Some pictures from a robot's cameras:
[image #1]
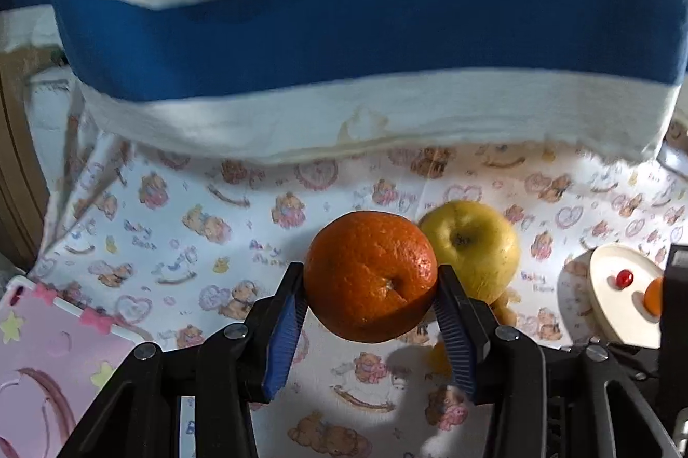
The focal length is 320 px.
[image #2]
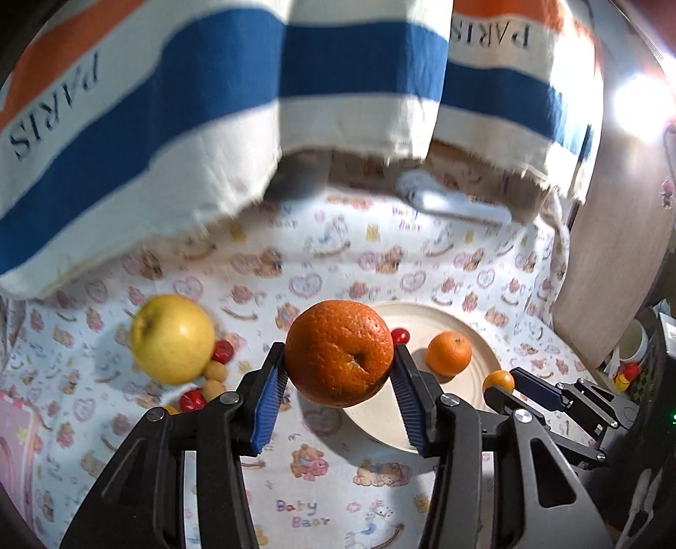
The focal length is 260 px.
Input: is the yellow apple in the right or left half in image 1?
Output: Right.
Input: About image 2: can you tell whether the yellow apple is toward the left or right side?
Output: Left.
